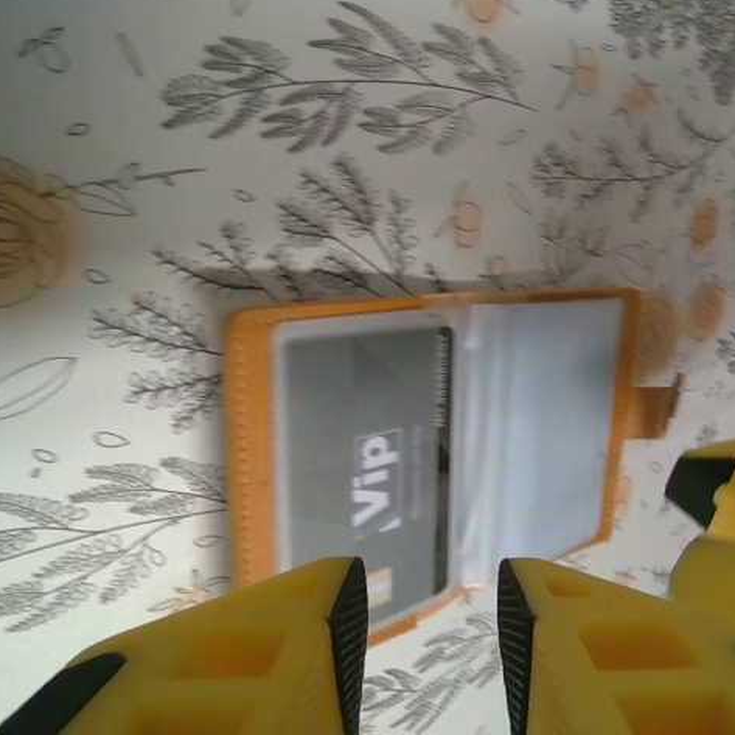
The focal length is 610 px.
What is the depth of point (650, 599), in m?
0.07
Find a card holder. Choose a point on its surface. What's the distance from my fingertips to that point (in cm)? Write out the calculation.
Where the fingertips would meet: pixel (433, 584), depth ≈ 9.4 cm
Card holder: pixel (435, 435), depth ≈ 17.9 cm
Forward = object depth − fingertip depth = 17.9 − 9.4 = 8.5 cm
Right of the fingertips ≈ 0.2 cm
Down from the fingertips ≈ -1.3 cm
Distance = √(forward² + right² + down²) = √(8.5² + 0.2² + (-1.3)²) = 8.6 cm
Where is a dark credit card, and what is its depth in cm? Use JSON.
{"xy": [365, 417], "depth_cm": 16.4}
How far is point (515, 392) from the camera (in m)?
0.20
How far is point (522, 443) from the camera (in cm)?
20.2
